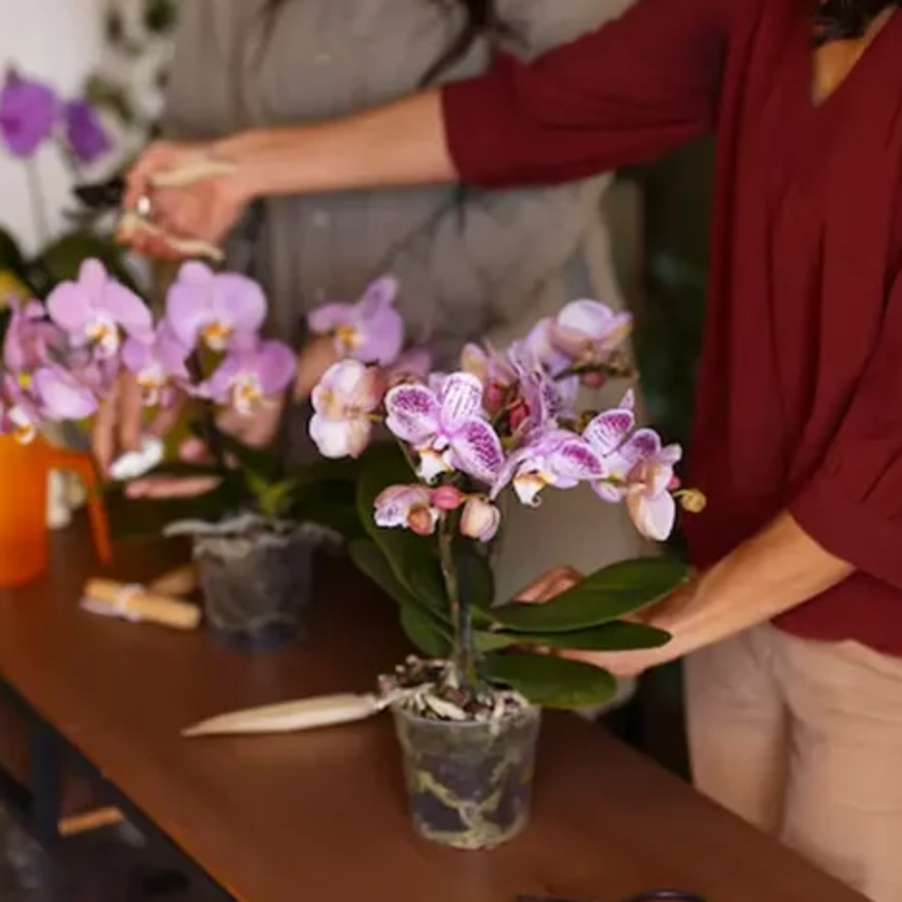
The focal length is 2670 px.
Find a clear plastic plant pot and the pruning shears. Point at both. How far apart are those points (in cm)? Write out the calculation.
Clear plastic plant pot: pixel (469, 776), depth ≈ 205.3 cm
Pruning shears: pixel (144, 206), depth ≈ 247.5 cm
Offset across the image ≈ 56.8 cm
Depth offset = 247.5 - 205.3 = 42.2 cm
Distance = sqrt(offset across the image^2 + depth offset^2) = sqrt(56.8^2 + 42.2^2) = 70.8 cm
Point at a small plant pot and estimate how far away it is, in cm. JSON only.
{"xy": [256, 578], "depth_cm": 233.8}
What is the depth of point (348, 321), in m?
2.355
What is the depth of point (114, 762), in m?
2.191
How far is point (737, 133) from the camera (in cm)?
220.9
